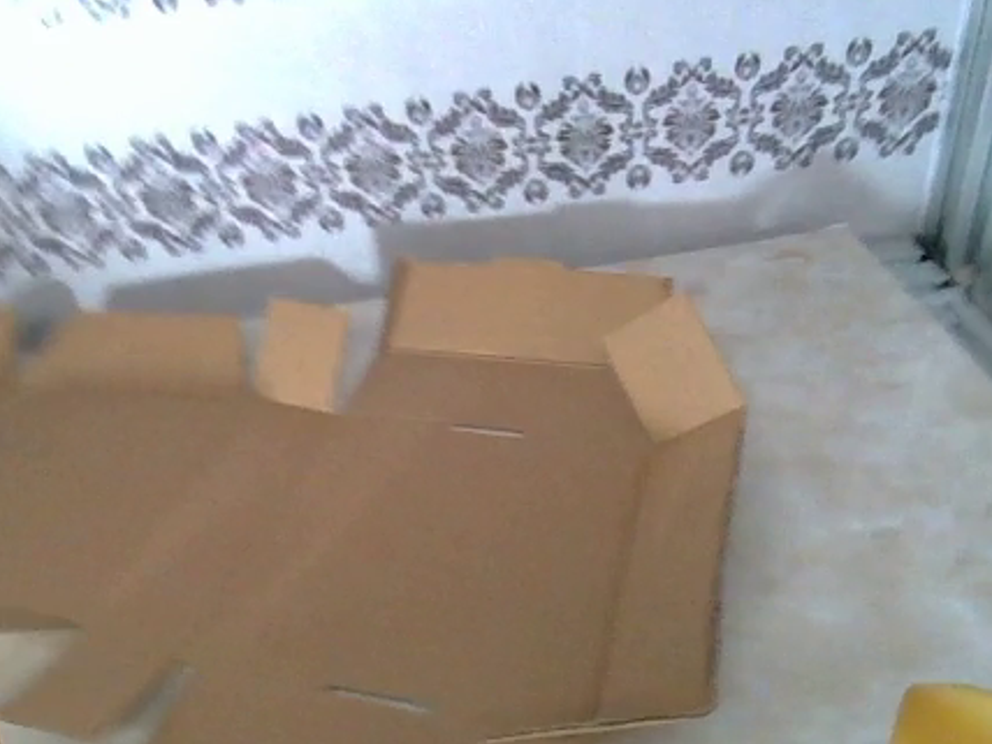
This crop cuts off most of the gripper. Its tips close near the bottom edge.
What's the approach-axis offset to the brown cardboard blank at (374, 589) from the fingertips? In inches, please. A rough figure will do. Along the tool axis, the brown cardboard blank at (374, 589) sits beyond the tool tip by 9 in.
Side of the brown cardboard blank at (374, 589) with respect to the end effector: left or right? The brown cardboard blank at (374, 589) lies to the gripper's left.
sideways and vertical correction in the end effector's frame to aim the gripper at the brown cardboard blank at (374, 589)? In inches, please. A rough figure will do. Aligning the claw with the brown cardboard blank at (374, 589) in the gripper's own frame takes 1 in to the left and 6 in down.
